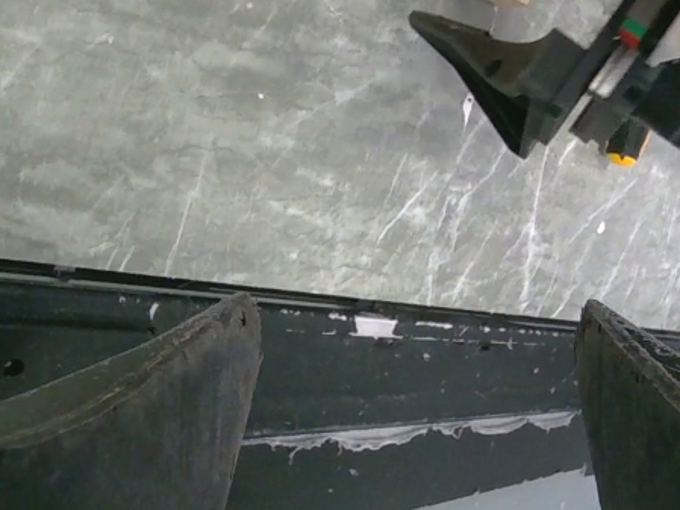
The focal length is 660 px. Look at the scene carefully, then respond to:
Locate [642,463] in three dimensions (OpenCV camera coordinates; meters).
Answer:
(0.045, 0.031, 0.093)

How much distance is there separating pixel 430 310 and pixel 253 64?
174 mm

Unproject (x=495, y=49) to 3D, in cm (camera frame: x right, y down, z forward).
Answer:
(5.9, -7.7, 23.6)

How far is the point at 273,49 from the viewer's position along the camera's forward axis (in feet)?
0.909

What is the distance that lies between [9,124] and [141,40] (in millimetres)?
53

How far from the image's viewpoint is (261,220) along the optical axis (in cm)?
29.5

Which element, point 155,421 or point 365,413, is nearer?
point 155,421

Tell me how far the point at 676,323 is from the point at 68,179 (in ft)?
1.797

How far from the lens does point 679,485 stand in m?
0.078

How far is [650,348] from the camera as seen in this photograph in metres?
0.101

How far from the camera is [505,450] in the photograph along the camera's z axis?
0.446 meters

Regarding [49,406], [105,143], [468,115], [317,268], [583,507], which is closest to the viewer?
[49,406]

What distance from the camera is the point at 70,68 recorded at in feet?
0.776

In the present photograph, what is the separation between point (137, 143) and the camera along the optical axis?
256 millimetres

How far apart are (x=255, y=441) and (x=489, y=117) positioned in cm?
18.4

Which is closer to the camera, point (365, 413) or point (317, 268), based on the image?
point (317, 268)

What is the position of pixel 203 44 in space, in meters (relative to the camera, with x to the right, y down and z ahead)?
(-0.051, -0.081, 0.260)

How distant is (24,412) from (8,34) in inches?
6.94

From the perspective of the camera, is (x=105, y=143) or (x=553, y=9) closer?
(x=105, y=143)

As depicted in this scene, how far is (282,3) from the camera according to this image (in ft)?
0.899

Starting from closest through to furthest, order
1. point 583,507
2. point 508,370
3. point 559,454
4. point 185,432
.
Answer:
1. point 185,432
2. point 508,370
3. point 559,454
4. point 583,507

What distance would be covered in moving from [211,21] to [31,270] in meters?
0.112

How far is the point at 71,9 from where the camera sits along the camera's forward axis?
9.11 inches
